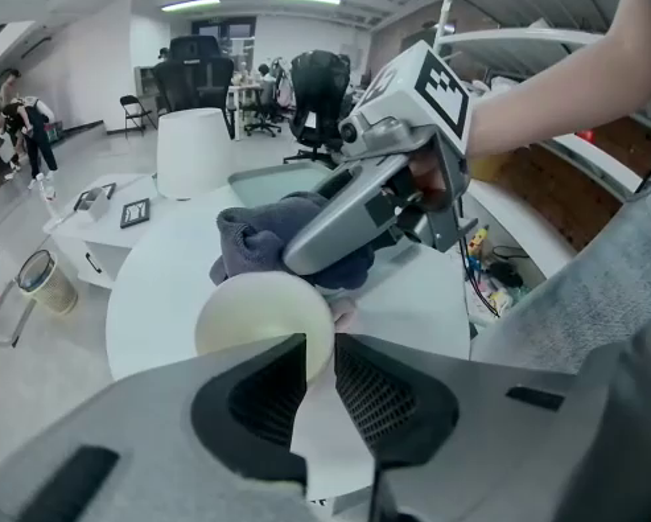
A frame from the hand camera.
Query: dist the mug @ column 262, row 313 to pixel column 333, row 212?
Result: 3.1 inches.
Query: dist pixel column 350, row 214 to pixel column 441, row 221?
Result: 3.6 inches.
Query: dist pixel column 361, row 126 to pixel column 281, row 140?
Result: 115.8 inches.
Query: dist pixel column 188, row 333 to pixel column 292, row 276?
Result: 6.0 inches.
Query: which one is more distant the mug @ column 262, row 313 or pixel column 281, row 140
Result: Pixel column 281, row 140.
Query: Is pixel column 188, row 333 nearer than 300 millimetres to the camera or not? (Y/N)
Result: Y.
